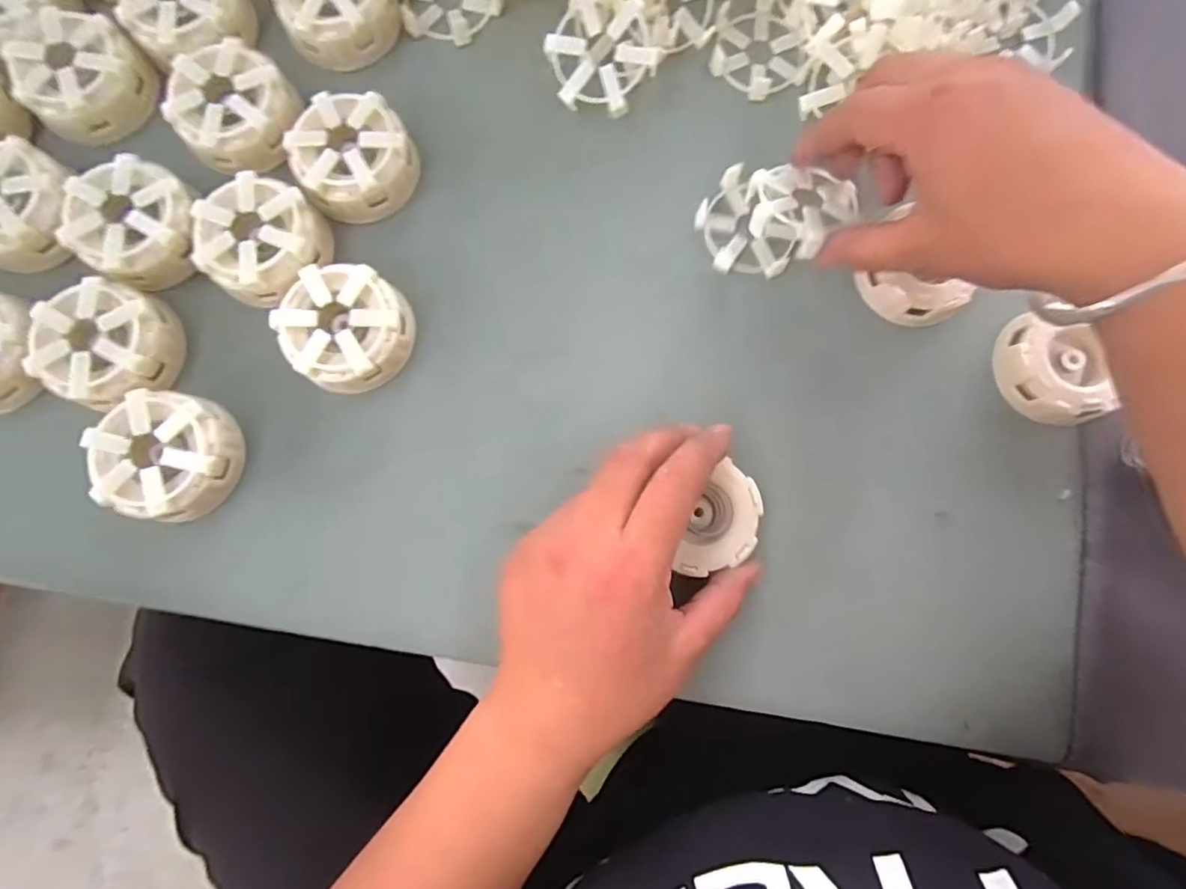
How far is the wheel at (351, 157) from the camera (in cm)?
30.5
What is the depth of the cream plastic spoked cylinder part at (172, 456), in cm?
28.4
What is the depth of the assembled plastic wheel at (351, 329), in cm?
29.5
